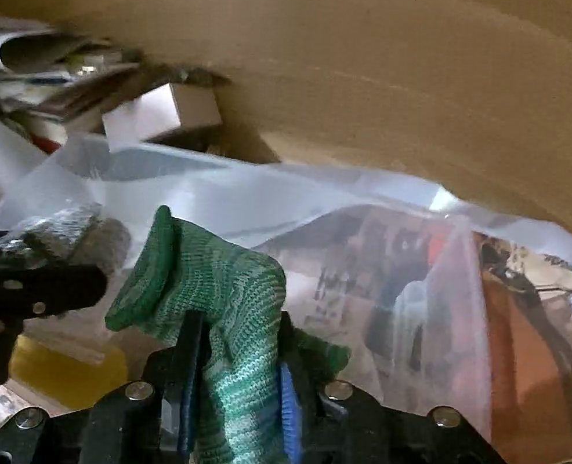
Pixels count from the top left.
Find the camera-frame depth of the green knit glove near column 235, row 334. Somewhere near 98 mm.
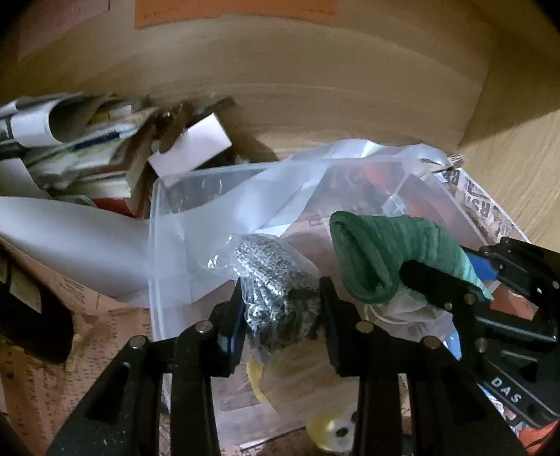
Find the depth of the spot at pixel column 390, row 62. Somewhere near 203 mm.
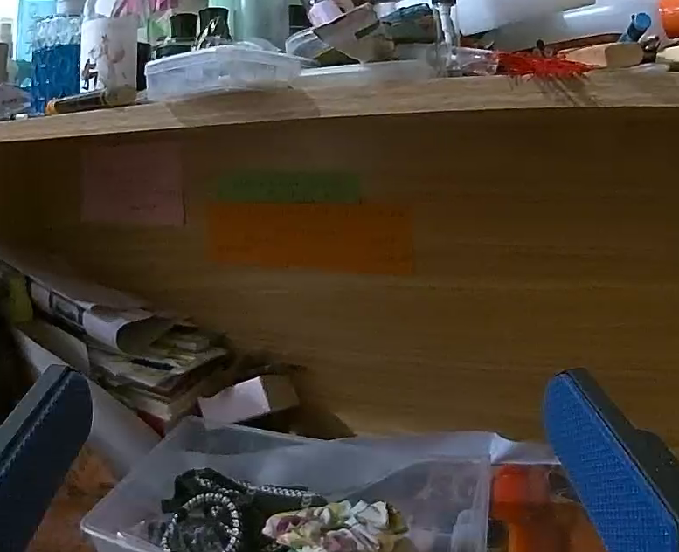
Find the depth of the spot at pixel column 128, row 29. Somewhere near 313 mm.
